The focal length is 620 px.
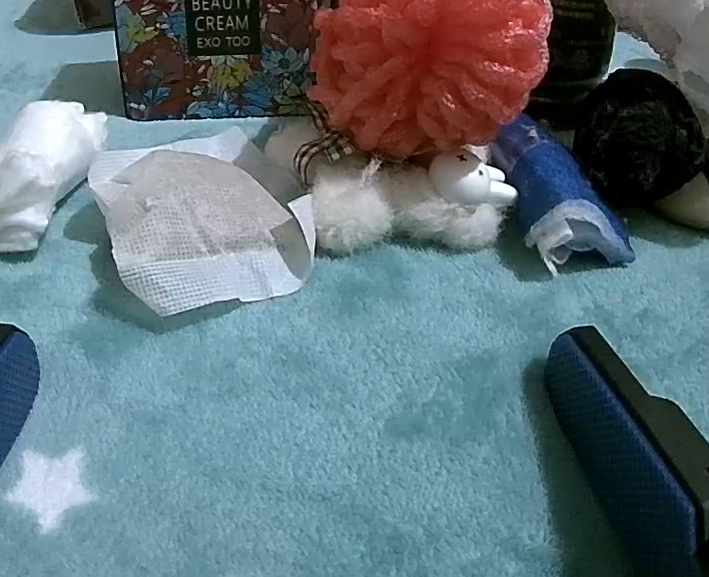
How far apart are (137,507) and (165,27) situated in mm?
139

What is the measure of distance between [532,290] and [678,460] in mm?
65

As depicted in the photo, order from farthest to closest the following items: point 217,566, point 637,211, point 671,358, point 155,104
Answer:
1. point 155,104
2. point 637,211
3. point 671,358
4. point 217,566

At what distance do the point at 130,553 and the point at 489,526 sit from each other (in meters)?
0.05

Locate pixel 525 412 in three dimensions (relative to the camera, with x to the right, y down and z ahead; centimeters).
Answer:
(3.1, 2.4, 11.0)

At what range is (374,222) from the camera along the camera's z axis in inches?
5.48

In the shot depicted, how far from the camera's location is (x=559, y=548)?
89 millimetres

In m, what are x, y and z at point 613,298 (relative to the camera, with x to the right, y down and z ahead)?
(0.059, 0.004, 0.133)

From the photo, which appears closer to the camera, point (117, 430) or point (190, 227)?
point (117, 430)

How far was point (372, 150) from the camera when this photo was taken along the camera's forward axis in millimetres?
140

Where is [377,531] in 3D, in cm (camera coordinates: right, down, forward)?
(0.4, 3.8, 9.1)

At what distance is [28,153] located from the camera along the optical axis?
130 millimetres

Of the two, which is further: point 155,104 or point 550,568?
point 155,104

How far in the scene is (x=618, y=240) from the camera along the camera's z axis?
0.14 meters

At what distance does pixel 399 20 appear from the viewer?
117mm

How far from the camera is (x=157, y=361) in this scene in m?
0.11

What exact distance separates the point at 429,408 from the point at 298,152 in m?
0.07

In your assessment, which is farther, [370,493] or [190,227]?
[190,227]

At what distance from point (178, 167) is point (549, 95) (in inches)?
4.87

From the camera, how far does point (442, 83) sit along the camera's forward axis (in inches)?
4.80

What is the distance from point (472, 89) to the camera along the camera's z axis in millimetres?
120

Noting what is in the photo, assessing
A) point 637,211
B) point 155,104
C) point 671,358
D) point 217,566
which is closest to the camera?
point 217,566
